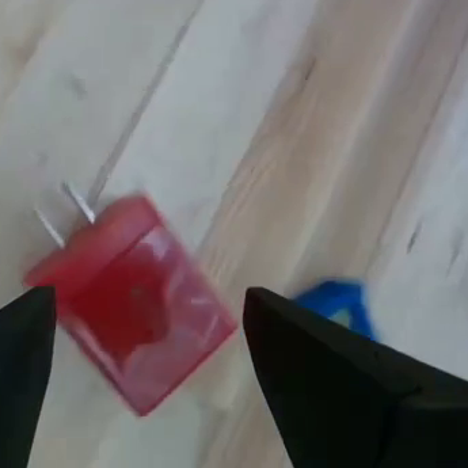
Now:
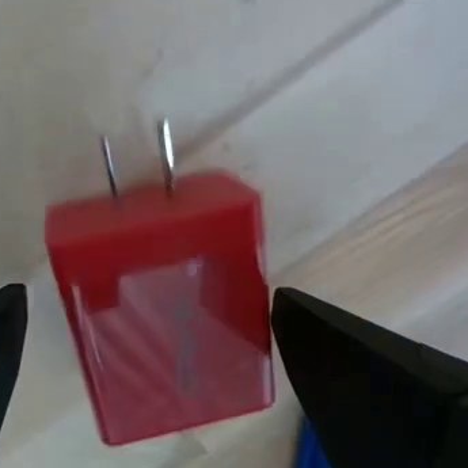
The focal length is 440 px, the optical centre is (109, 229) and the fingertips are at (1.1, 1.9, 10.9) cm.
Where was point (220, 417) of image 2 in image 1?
[204, 356]
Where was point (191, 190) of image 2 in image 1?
[106, 215]
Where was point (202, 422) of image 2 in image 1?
[194, 366]
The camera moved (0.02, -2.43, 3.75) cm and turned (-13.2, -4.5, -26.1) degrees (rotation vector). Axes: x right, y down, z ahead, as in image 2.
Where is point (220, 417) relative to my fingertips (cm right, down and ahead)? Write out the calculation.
In image 1: (204, 356)
Lens distortion: small
With the camera's turn undone = (204, 356) rotated by (13.2, 4.5, 26.1) degrees = (193, 291)
Disparity in y = 291 - 417 = -126 px
Pixels from centre = 291 - 229 = 62 px
Depth = (focal length * move down - pixels from centre * move ahead) / disparity = (440 * (-2.43) - 62 * 3.75) / (-126) = (-1069.2 - 232.5) / (-126) = -1301.7 / (-126) = 10.3 cm
Right of the camera = (x - centre x) * depth / focal length = (220 - 109) * 10.3 / 440 = 2.6 cm
Down from the camera = (y - centre y) * depth / focal length = (417 - 229) * 10.3 / 440 = 4.4 cm
From the fingertips = (right, down, depth) - fingertips = (2.6, 4.4, 10.3) - (1.1, 1.9, 10.9) = (1.5, 2.5, -0.6) cm
If I closed now, would that point be between the fingertips? no
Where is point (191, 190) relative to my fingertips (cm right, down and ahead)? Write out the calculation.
In image 1: (106, 215)
Lens distortion: small
With the camera's turn undone = (106, 215) rotated by (13.2, 4.5, 26.1) degrees = (170, 122)
Disparity in y = 122 - 190 = -68 px
Pixels from centre = 122 - 229 = -107 px
Depth = (focal length * move down - pixels from centre * move ahead) / disparity = (440 * (-2.43) - (-107) * 3.75) / (-68) = (-1069.2 - (-401.25)) / (-68) = -667.95 / (-68) = 9.8 cm
Right of the camera = (x - centre x) * depth / focal length = (191 - 109) * 9.8 / 440 = 1.8 cm
Down from the camera = (y - centre y) * depth / focal length = (190 - 229) * 9.8 / 440 = -0.9 cm
From the fingertips = (right, down, depth) - fingertips = (1.8, -0.9, 9.8) - (1.1, 1.9, 10.9) = (0.7, -2.8, -1.1) cm
If I closed now, would that point be between the fingertips? no
